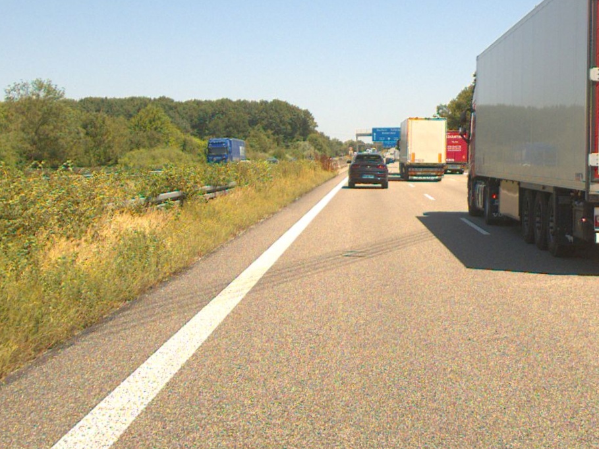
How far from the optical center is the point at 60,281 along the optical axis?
10.1 m

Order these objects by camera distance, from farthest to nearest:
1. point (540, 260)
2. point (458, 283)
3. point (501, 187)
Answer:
1. point (501, 187)
2. point (540, 260)
3. point (458, 283)

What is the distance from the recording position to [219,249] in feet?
59.7

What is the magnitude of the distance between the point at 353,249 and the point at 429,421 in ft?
38.6

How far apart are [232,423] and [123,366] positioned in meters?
2.02

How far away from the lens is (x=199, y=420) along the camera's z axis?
648cm

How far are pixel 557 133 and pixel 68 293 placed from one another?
8749 millimetres

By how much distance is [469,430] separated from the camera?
6.13 meters

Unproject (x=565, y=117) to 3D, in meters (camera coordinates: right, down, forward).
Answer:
(3.95, -1.51, 15.52)

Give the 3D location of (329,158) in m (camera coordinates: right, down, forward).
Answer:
(2.22, -4.75, 79.96)

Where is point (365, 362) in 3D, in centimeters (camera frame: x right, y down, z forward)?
(50, 100, 817)

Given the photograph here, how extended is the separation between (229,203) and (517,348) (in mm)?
18906

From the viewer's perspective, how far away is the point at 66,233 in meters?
13.3

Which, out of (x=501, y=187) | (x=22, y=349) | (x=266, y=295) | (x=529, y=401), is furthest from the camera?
(x=501, y=187)

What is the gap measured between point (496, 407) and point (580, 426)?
659 mm

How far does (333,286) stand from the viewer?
13.0m

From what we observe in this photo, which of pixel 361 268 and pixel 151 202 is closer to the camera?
pixel 361 268

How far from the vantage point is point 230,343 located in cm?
895

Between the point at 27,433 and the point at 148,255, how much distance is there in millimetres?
7518

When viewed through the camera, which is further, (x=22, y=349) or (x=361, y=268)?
(x=361, y=268)

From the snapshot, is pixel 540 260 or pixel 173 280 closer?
pixel 173 280

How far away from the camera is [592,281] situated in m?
13.3

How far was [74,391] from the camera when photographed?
7235mm
